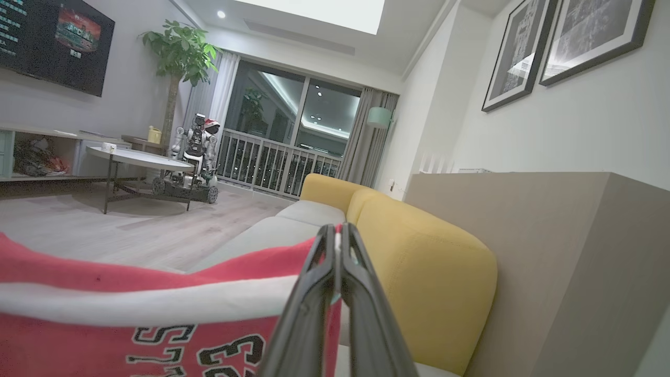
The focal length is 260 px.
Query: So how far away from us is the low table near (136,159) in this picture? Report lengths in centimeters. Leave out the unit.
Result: 198.2
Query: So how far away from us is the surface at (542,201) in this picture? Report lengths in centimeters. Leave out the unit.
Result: 64.4
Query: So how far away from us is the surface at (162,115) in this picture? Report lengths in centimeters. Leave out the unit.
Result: 333.0
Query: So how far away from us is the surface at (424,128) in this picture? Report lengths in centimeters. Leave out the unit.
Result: 198.9
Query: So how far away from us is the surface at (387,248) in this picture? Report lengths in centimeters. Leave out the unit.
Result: 78.1
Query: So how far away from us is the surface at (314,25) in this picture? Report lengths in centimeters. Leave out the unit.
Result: 313.1
